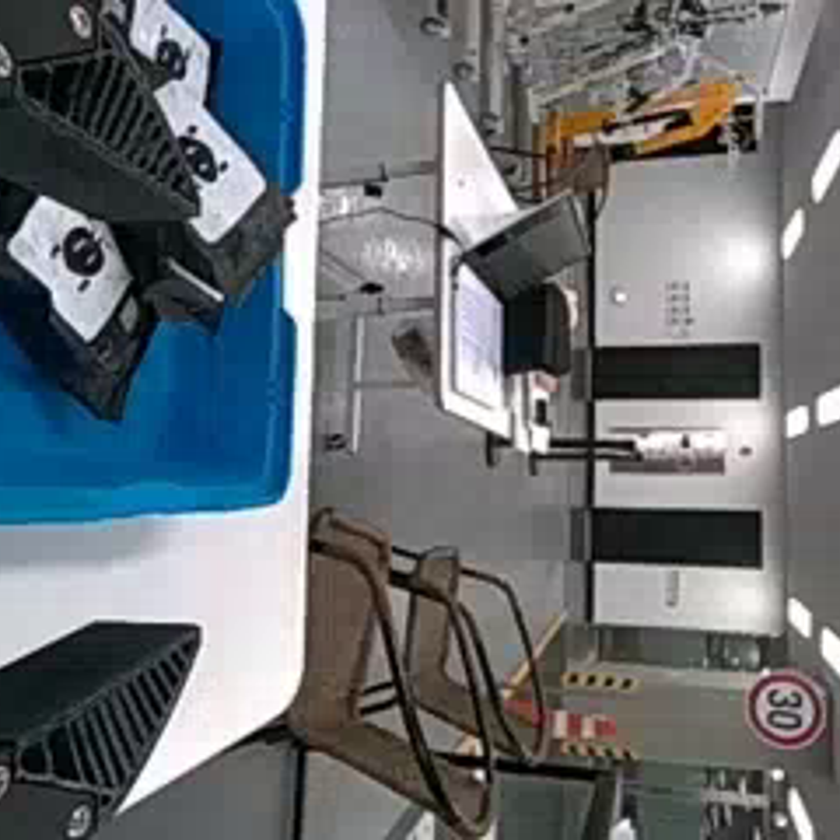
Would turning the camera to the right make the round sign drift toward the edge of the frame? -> no
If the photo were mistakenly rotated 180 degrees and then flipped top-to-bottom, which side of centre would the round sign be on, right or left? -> left
